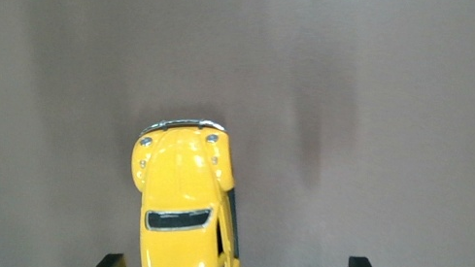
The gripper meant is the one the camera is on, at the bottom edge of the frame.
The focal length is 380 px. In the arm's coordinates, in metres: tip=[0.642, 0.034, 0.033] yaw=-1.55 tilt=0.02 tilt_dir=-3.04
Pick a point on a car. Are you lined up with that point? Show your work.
Car: at (188, 227)
Going straight down, the gripper lands at: (244, 233)
Error right in the image ≈ -0.021 m
Error up in the image ≈ 0.019 m
Image right, in the arm's axes = (cos(yaw), sin(yaw)) = (cos(-1.55), sin(-1.55)) = (0.021, -1.000)
Image up, in the arm's axes = (-sin(yaw), cos(yaw)) = (1.000, 0.021)
Move = error right × image right + error up × image up = -0.021 × (0.021, -1.000) + 0.019 × (1.000, 0.021) = (0.019, 0.021) m
Goal = tip + move = (0.642, 0.034) + (0.019, 0.021) = (0.661, 0.055) m
Length of the move = √(0.019² + 0.021²) = 0.028 m
Lined up (within 0.02 m)? 0.028 ≥ 0.02, so no
